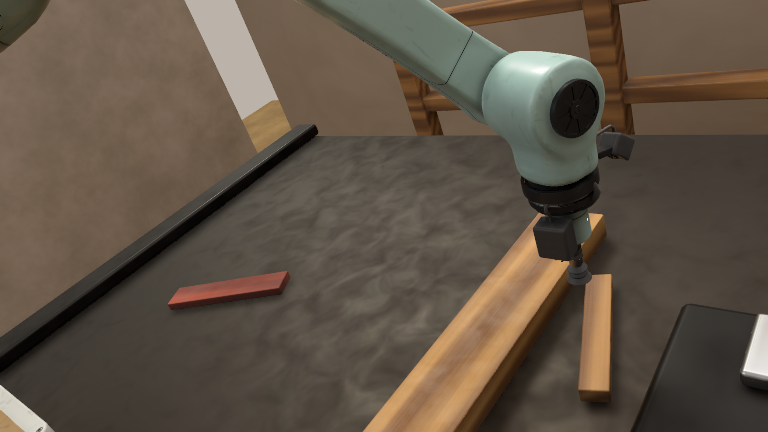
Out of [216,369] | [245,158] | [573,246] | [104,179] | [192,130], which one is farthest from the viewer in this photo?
[245,158]

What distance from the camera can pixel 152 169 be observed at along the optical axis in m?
3.264

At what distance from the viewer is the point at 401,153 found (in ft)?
4.123

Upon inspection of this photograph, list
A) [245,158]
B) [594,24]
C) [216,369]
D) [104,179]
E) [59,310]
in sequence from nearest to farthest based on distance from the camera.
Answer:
[216,369]
[59,310]
[594,24]
[104,179]
[245,158]

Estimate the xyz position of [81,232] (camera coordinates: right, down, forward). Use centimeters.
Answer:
(-154.9, 8.5, 300.5)

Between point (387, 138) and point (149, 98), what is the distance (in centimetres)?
231.5

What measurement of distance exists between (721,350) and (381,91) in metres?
2.352

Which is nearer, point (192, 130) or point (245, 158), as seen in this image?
point (192, 130)

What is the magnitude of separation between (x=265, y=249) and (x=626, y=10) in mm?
1492

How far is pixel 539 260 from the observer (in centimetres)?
74.7

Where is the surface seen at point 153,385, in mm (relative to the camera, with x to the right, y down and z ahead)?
(-333, 245, 847)

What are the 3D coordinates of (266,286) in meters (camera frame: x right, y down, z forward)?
(-0.190, 0.114, 0.949)

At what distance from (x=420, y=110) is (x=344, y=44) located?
1.148 meters

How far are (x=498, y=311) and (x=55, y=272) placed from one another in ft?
9.378

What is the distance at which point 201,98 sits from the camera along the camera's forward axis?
3456mm

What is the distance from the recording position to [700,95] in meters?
1.250

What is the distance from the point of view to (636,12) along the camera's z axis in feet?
6.217

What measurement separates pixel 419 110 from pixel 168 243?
2.740 feet

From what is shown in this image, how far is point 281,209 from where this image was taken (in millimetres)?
1214

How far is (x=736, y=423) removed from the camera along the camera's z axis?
480 millimetres

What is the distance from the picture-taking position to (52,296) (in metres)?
2.926

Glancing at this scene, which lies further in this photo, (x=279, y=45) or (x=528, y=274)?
(x=279, y=45)

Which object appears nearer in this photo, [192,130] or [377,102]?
[377,102]
